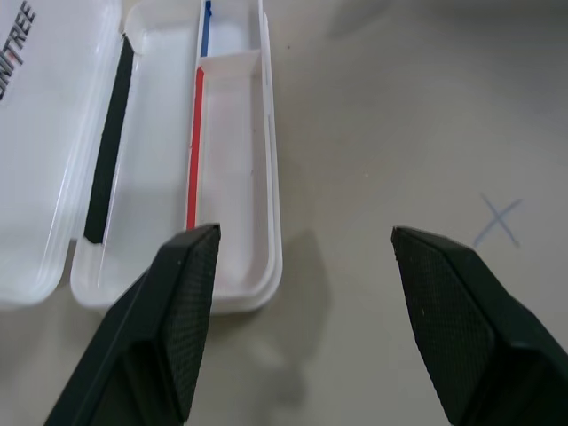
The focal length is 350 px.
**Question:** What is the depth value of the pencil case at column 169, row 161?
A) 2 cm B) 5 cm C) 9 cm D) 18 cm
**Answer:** D)

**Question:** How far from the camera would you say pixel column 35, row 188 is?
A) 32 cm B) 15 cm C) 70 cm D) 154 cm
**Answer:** B)

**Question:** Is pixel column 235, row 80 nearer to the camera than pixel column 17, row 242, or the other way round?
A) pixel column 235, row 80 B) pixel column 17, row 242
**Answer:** B)

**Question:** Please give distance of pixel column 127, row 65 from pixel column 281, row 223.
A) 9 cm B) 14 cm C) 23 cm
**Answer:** B)

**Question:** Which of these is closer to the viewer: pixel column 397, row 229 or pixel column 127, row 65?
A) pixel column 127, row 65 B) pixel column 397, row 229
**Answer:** B)

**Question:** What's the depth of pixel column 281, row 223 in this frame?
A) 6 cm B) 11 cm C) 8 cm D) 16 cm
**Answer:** D)

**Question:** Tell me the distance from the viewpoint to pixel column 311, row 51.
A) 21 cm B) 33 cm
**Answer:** A)

